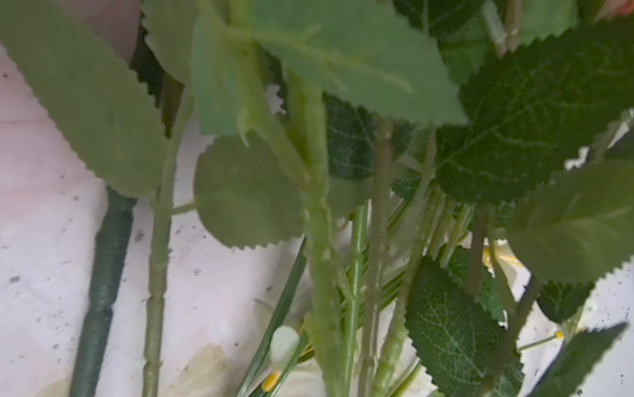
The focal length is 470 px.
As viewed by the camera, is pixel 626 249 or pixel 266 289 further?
pixel 266 289

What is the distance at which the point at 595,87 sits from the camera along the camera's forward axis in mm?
81

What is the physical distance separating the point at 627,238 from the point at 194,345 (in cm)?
12.7

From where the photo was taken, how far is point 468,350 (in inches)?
5.69

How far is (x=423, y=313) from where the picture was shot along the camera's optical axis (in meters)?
0.155

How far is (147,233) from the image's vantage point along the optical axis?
14.4 centimetres

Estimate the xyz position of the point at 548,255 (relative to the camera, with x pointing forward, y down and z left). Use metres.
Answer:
(0.119, 0.014, -0.060)

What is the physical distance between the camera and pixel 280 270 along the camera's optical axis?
165 millimetres

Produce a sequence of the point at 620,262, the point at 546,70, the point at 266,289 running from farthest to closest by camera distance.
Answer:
the point at 266,289, the point at 620,262, the point at 546,70

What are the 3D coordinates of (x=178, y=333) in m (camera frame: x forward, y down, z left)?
(0.153, 0.039, 0.043)

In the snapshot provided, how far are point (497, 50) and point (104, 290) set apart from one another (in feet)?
0.390

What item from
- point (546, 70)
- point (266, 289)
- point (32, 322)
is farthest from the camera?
point (266, 289)

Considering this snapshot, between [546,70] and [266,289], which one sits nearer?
[546,70]

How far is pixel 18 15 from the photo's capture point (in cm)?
10.5

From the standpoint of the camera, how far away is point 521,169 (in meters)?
0.091

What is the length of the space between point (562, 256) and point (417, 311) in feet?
0.176

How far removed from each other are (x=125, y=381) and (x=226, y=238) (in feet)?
0.205

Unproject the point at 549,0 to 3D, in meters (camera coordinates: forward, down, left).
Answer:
(0.113, -0.046, -0.059)

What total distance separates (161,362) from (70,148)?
0.060m

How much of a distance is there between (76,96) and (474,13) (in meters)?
0.090

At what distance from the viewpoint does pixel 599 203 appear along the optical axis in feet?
0.357

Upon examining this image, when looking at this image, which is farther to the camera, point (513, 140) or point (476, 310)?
point (476, 310)

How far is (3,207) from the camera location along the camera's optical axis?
0.414 feet
